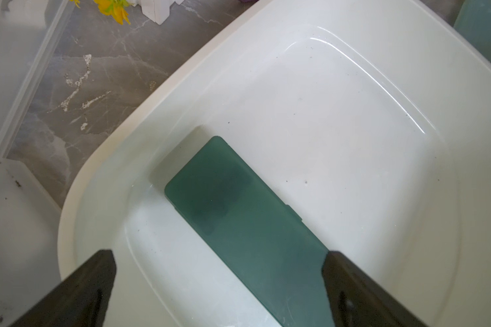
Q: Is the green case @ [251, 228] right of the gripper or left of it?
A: Right.
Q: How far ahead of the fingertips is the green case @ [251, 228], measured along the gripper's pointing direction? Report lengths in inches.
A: Approximately 2.9 inches.
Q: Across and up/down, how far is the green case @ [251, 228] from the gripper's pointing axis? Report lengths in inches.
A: 1.2 inches to the right and 2.5 inches down.
